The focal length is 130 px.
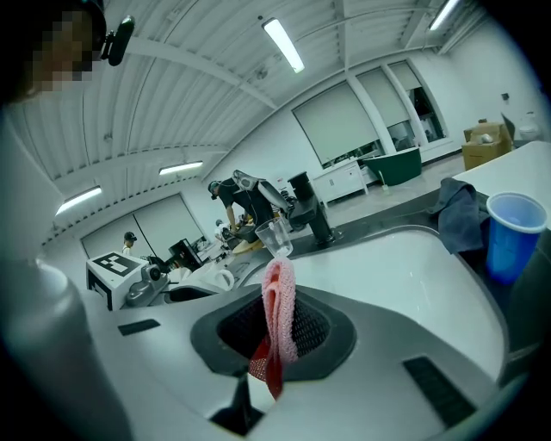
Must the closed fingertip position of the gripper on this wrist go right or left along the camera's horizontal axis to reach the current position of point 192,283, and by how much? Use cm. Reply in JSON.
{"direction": "left", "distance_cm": 11.5}

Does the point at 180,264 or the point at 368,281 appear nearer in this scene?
the point at 368,281

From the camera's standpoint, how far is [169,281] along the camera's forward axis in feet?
0.510

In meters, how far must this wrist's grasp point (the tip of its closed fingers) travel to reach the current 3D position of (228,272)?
0.217

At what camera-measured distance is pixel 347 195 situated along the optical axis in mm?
2923

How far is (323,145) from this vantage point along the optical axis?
288.2cm

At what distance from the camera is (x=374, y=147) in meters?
2.475

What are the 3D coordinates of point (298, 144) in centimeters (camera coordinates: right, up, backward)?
(55.9, 193.6, -304.7)

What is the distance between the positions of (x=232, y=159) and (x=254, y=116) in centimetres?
147.9

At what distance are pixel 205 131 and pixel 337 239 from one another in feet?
11.384

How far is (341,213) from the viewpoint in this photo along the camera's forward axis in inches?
89.98

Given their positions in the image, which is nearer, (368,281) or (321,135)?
(368,281)

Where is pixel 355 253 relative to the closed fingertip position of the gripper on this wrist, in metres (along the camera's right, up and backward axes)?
(0.174, -0.019, -0.138)

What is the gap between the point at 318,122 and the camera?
269.6 cm

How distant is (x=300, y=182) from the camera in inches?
11.00

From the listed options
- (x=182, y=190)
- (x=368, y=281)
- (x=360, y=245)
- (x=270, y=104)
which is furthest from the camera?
(x=182, y=190)

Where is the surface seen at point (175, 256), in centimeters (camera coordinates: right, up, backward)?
(-294.5, -106.6, -315.3)

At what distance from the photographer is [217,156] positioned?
3838mm

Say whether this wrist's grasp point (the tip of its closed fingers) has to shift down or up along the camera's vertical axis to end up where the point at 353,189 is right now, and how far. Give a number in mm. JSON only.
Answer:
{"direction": "up", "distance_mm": 702}

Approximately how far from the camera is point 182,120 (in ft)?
5.634

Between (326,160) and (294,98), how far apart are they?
5.974 feet

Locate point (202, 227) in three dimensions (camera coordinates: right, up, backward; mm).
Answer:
(-2676, -298, -4351)

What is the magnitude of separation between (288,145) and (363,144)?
6.160ft

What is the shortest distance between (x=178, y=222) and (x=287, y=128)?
440.7 cm

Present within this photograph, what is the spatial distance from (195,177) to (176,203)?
1207mm

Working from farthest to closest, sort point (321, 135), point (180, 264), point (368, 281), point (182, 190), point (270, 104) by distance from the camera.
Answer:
point (182, 190) > point (180, 264) > point (321, 135) > point (270, 104) > point (368, 281)

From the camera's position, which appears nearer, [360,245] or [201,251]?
[360,245]
